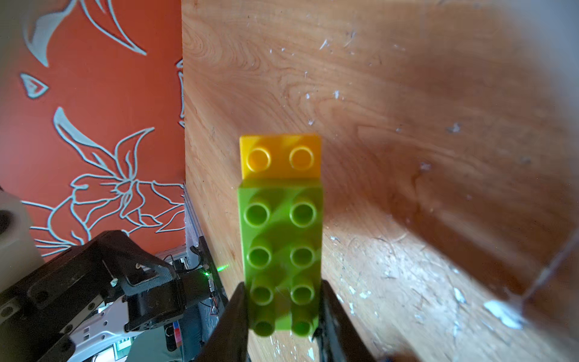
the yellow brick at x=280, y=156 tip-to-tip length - 3.0 cm
